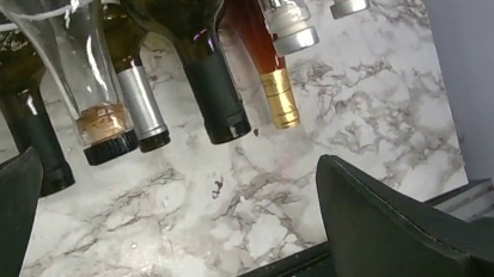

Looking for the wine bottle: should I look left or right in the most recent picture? Left
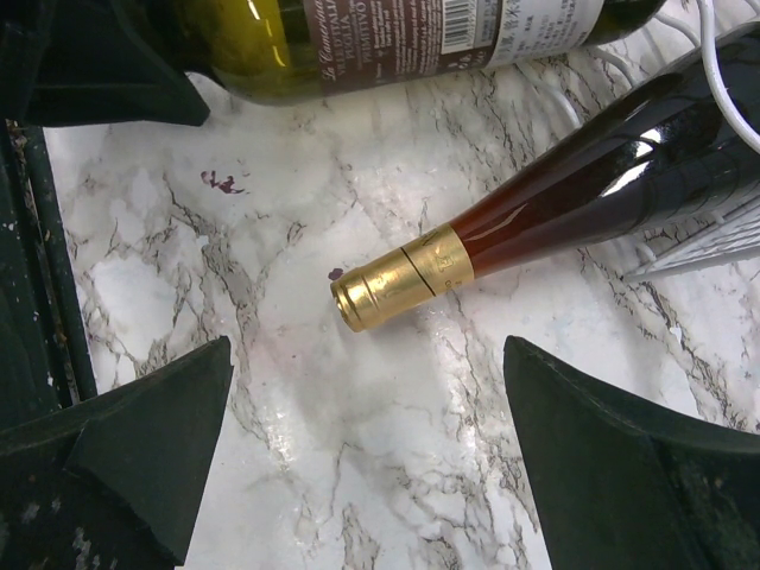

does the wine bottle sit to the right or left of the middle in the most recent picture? Right
